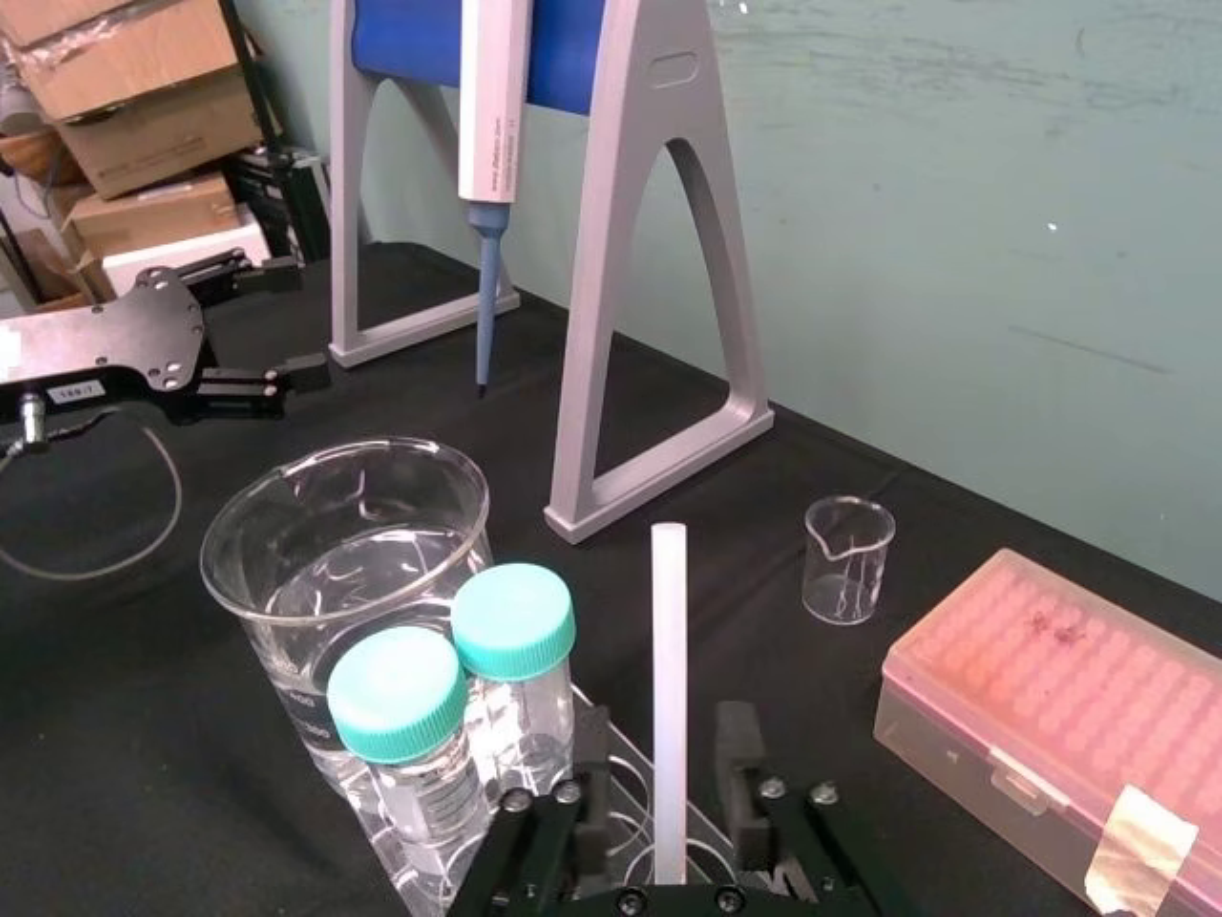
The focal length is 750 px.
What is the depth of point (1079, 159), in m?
0.536
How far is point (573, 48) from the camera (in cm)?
33.8
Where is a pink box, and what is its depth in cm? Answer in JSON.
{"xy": [1033, 698], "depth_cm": 25.8}
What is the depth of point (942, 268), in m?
0.652
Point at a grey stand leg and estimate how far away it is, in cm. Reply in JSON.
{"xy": [659, 81], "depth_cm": 31.4}
